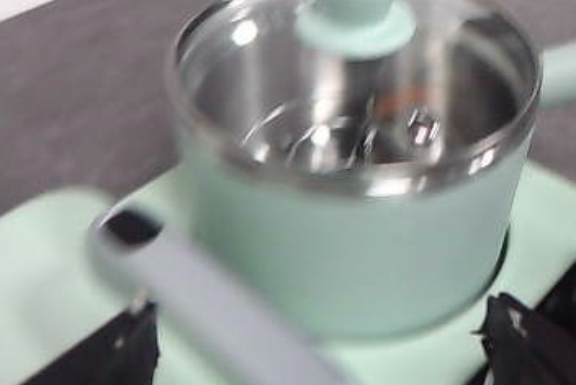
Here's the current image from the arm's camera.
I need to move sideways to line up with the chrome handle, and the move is 2.2cm to the left.
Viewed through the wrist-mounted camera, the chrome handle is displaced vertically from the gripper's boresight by 7.0cm down.
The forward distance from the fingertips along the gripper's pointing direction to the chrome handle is 9.0cm.
